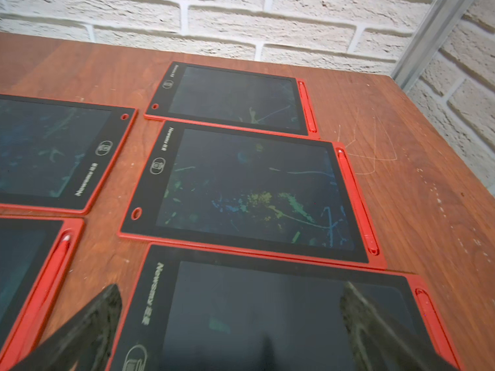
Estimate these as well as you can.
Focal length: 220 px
Measured sideways from the fingers, the position of the writing tablet seen at x=239, y=190 is 3 millimeters to the right.
The forward offset of the writing tablet seen at x=239, y=190 from the gripper's fingertips along the approach axis is 117 millimeters.
